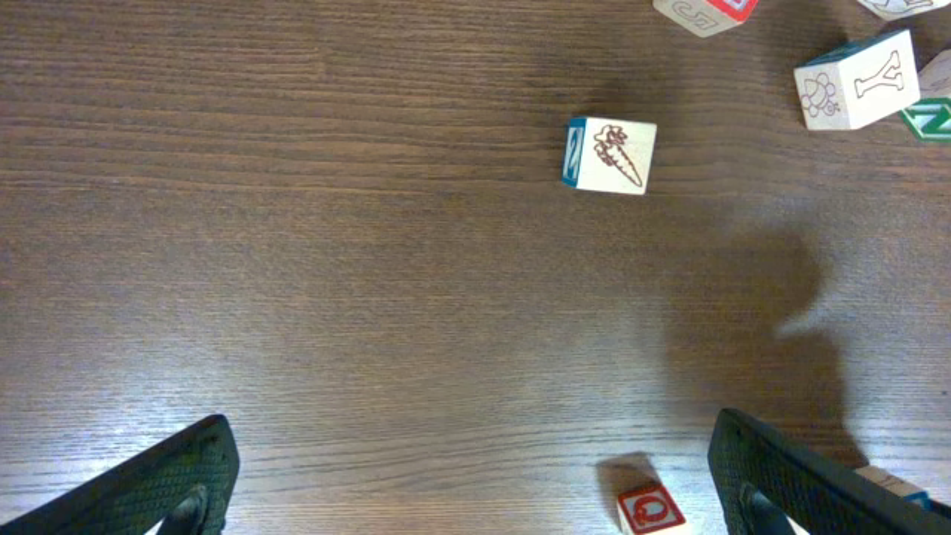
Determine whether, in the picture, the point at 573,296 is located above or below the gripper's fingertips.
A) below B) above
B
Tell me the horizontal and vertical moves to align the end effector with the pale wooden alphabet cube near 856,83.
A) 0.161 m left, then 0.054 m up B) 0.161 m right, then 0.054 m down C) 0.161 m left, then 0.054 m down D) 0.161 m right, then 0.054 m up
D
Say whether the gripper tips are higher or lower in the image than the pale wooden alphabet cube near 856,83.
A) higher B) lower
B
